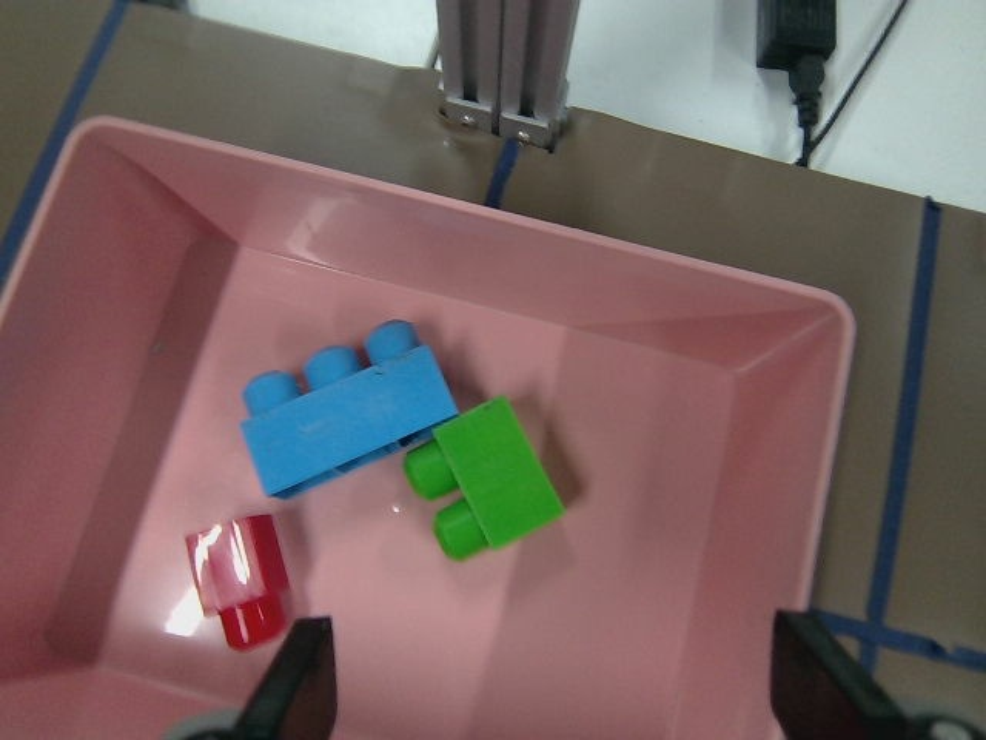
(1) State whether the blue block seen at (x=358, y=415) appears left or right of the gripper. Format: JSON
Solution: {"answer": "left"}
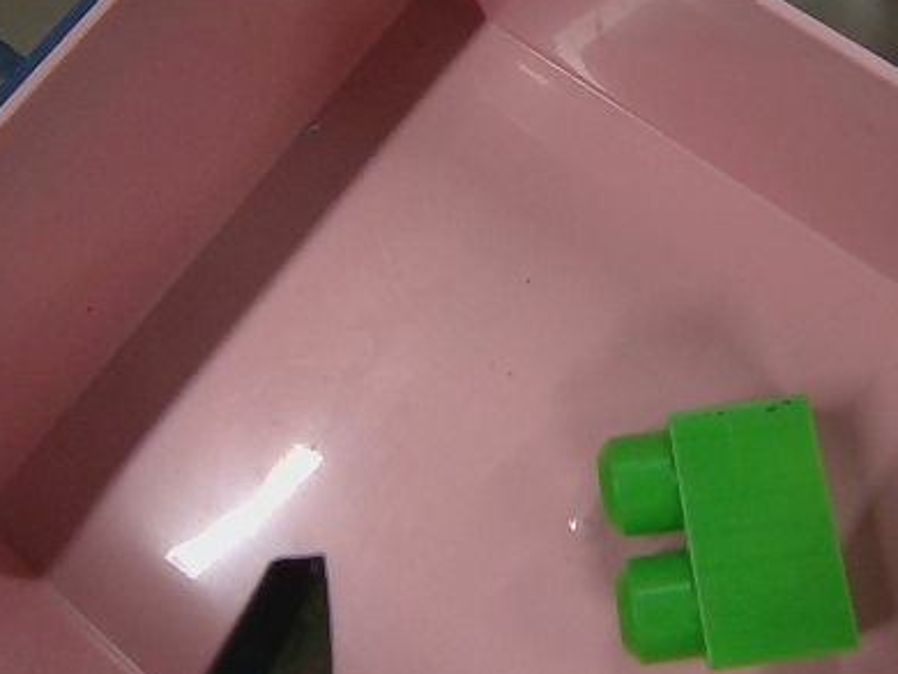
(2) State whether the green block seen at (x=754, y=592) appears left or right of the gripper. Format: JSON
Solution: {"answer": "right"}
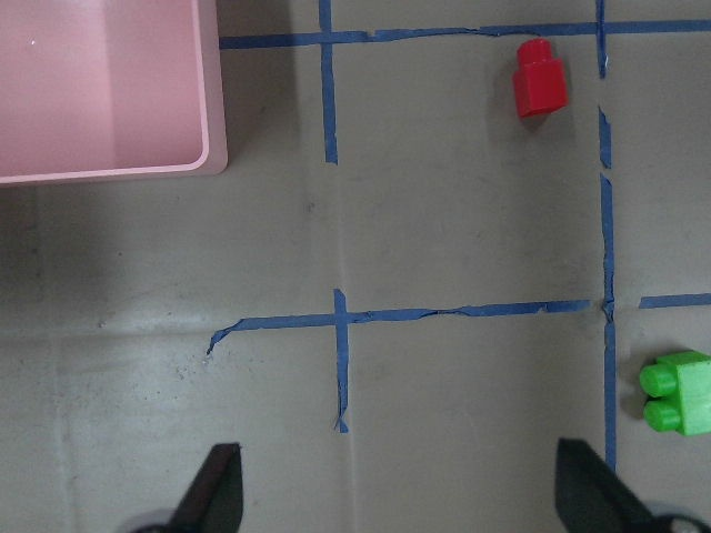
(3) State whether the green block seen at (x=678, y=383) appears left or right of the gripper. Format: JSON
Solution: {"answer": "right"}
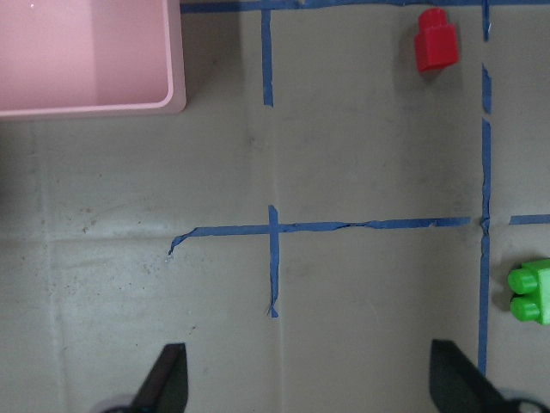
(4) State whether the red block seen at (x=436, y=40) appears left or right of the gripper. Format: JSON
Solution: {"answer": "right"}
